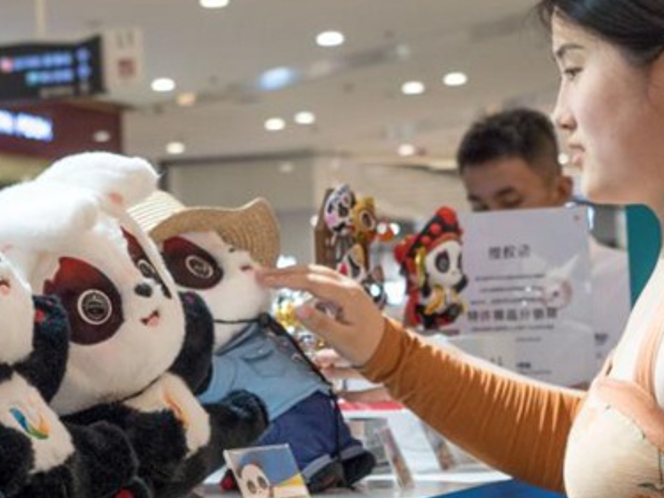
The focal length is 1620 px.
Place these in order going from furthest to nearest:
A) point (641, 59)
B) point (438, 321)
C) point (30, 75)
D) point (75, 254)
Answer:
point (30, 75) → point (438, 321) → point (75, 254) → point (641, 59)

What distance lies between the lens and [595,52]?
1.39m

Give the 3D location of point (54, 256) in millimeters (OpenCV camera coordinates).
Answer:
(-286, 7, 1653)

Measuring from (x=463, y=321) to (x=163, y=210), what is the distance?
76 cm

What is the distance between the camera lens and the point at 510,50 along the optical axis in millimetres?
12042

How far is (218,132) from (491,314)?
13.1 m

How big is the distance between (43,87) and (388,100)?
6.11 m

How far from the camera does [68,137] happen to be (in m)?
12.4

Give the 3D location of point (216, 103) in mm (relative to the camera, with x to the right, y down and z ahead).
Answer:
(-989, -1248, 13906)

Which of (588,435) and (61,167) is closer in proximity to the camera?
(588,435)

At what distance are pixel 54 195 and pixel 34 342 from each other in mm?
181

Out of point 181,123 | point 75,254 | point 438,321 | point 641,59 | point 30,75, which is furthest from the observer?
point 181,123

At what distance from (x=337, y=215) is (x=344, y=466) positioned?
51 cm

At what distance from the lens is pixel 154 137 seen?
1583 cm

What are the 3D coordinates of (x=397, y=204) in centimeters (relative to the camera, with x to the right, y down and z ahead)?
(18, -12, 444)

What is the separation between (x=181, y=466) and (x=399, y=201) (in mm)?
3051

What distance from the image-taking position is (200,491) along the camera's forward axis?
2.05m

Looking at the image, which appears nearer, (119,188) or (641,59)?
(641,59)

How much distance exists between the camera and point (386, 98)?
1412 cm

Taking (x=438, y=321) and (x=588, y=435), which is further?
(x=438, y=321)

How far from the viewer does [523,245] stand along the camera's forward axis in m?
2.72

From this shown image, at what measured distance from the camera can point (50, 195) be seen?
1.67m

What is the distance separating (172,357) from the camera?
1.72 m
